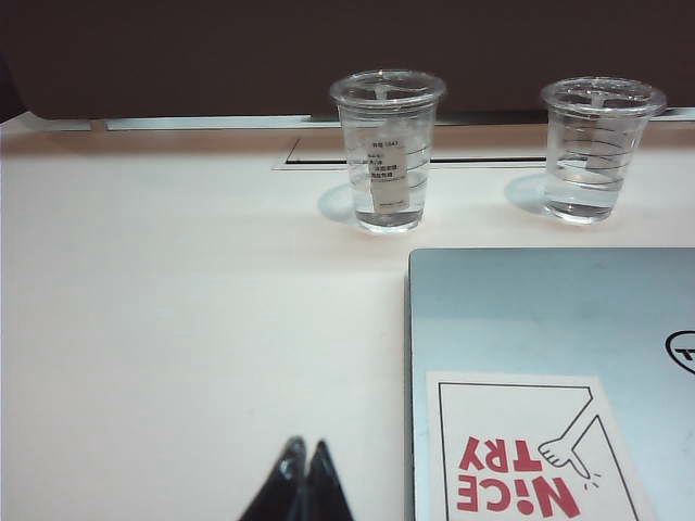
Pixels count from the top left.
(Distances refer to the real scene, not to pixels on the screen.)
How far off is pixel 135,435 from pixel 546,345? roughly 9.4 inches
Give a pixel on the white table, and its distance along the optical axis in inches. 164,315, 14.4 inches
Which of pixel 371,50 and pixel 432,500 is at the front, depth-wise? pixel 432,500
